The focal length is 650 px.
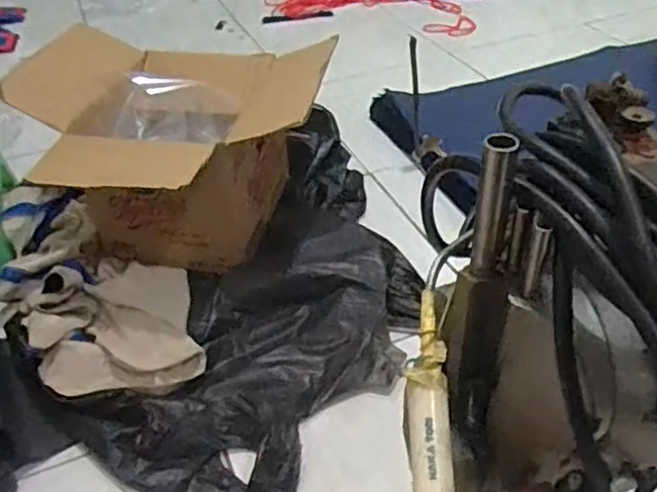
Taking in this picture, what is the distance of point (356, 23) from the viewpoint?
180.6cm

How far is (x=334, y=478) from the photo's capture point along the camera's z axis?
2.379 feet

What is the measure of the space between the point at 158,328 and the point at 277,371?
16.9 centimetres

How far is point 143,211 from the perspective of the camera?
0.95 metres

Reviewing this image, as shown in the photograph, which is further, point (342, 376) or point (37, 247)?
point (37, 247)

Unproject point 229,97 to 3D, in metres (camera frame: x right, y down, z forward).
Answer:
(-0.149, -0.224, 0.989)

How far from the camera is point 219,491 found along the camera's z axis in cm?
70.6

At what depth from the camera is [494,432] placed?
380 millimetres

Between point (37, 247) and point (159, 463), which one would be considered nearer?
point (159, 463)

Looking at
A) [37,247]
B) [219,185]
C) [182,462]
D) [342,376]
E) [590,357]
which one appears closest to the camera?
[590,357]

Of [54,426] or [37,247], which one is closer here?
[54,426]

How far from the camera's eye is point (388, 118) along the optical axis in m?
1.29

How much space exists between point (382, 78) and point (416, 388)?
1.32 m

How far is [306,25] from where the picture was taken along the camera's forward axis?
6.125 ft

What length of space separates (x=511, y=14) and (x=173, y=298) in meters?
1.34

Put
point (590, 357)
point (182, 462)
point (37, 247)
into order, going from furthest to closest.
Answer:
point (37, 247), point (182, 462), point (590, 357)

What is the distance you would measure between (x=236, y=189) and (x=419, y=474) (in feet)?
2.20

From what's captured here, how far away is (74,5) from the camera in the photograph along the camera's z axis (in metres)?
2.14

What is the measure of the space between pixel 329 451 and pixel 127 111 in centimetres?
58.2

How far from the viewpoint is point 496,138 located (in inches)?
11.82

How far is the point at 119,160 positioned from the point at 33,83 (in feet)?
0.58

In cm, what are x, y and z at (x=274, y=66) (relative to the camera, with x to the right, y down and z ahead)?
(-8.3, -27.6, 100.4)

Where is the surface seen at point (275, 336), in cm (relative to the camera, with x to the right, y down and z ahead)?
(-7.2, 12.3, 88.6)
